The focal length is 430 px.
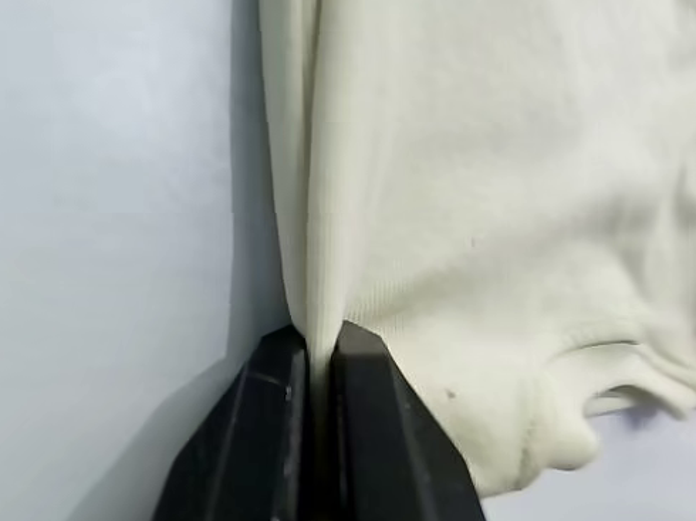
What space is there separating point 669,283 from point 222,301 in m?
0.196

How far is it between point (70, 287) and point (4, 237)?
0.037ft

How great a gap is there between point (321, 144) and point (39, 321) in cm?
5.6

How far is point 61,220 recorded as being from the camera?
0.068m

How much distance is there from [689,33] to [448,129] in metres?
0.170

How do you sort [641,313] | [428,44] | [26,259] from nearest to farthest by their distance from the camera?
1. [26,259]
2. [428,44]
3. [641,313]

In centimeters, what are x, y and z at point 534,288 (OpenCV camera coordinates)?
(5.5, 0.9, 12.9)

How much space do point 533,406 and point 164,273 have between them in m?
0.103

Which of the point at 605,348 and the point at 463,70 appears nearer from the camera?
the point at 463,70

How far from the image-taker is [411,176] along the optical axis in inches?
3.99

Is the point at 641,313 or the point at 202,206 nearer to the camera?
the point at 202,206

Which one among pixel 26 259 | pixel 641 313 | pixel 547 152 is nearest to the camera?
pixel 26 259

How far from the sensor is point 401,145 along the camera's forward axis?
0.324ft

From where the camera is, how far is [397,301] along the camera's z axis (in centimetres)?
9.9

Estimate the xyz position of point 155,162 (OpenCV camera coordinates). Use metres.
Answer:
(-0.034, -0.017, 0.076)

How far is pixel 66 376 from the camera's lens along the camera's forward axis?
6.7 centimetres

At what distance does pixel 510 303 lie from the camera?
0.123 meters

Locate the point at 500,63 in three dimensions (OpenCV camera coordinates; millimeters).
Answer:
(38, -49, 117)

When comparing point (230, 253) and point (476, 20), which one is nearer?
point (230, 253)

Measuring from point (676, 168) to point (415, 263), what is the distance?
0.165m

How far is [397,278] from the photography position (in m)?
0.098

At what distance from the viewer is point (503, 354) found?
120 mm

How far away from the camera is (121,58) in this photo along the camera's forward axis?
7.4cm
